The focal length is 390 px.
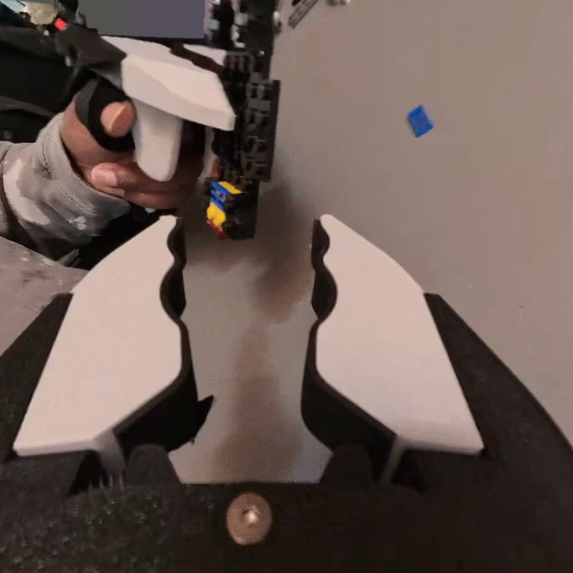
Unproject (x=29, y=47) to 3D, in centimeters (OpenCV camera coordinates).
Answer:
(-74.7, -69.5, 98.5)

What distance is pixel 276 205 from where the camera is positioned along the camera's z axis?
0.26m

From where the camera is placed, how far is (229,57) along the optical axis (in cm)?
12.7

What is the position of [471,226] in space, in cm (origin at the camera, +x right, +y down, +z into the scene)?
(7.8, -2.7, 17.2)

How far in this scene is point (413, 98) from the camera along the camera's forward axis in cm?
20.9

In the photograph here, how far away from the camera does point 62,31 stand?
164mm

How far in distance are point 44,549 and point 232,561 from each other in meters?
0.02

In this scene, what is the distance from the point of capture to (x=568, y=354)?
142mm

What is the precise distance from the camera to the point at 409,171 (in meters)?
0.20

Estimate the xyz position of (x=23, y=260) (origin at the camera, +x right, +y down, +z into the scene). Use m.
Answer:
(-0.224, -0.024, 0.308)

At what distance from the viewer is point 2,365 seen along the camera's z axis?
7.1 cm

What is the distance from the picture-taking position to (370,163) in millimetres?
216

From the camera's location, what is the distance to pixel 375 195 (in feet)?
0.68

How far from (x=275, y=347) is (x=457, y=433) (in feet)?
0.52

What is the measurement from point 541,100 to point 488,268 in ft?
0.25
